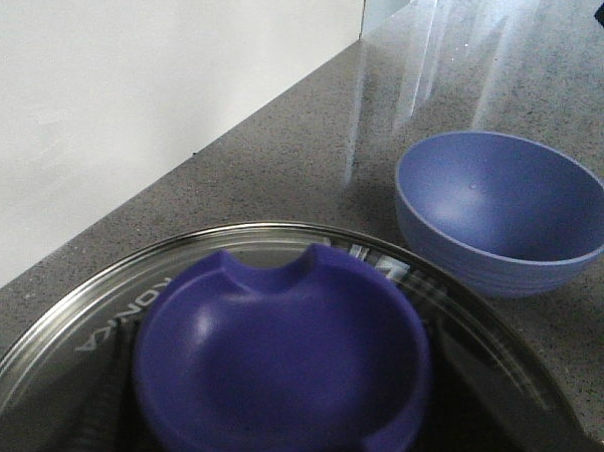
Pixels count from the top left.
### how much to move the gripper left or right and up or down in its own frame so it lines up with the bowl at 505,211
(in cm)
18.3 right, 6.9 down

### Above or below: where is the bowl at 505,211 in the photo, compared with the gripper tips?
above

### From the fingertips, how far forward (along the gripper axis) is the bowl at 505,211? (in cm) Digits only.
27.7

